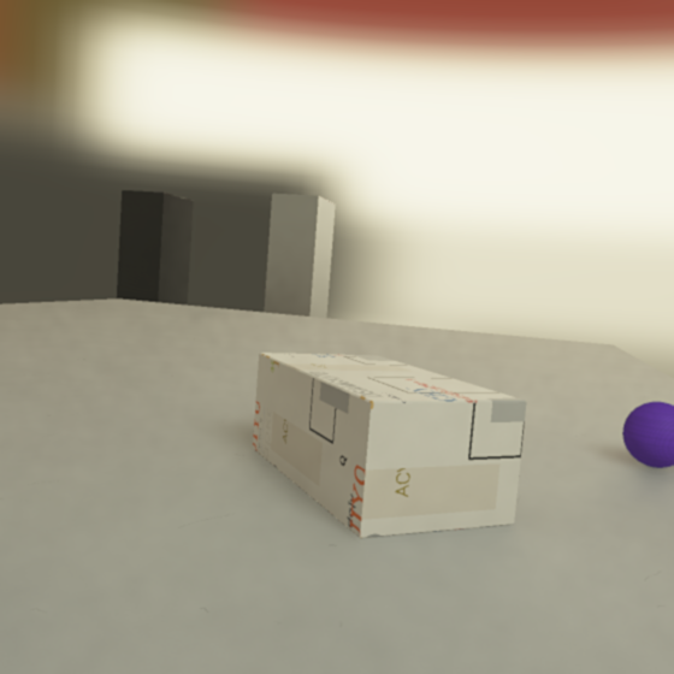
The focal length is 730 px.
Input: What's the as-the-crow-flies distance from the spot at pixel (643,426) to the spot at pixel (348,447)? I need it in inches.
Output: 9.3
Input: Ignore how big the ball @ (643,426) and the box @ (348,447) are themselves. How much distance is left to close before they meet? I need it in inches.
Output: 5.8
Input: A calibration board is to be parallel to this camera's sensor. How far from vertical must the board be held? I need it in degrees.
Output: 5
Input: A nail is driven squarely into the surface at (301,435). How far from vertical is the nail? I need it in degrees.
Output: 90
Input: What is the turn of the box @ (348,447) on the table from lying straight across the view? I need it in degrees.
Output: 66
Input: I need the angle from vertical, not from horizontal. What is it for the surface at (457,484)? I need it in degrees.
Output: 0
